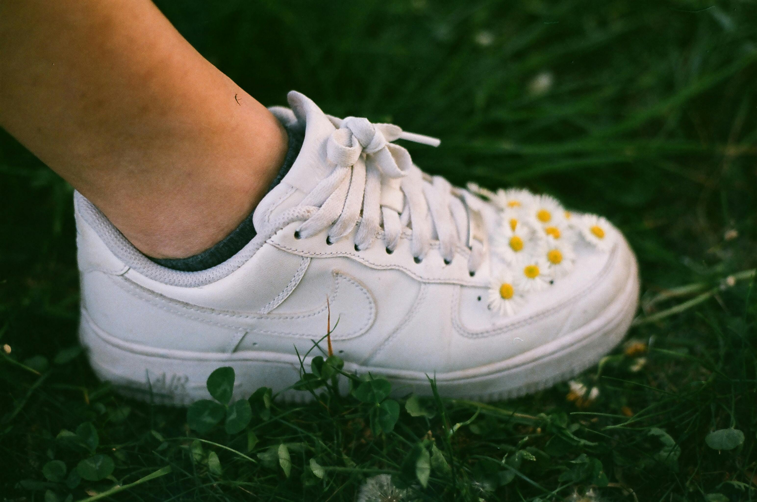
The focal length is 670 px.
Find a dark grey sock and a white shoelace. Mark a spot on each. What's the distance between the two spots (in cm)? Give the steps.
Dark grey sock: at (243, 227), depth ~ 30.7 cm
White shoelace: at (384, 194), depth ~ 33.7 cm
Difference across the image ~ 6.8 cm
Depth difference = 33.7 - 30.7 = 3.0 cm
Distance = sqrt(difference across the image**2 + depth difference**2) = sqrt(6.8**2 + 3.0**2) = 7.4 cm
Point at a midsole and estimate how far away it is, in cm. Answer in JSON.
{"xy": [475, 372], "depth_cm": 35.0}
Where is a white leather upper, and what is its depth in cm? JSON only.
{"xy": [352, 288], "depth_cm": 32.7}
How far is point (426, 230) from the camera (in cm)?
34.1
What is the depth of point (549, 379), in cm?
36.2
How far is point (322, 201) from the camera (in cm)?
30.7
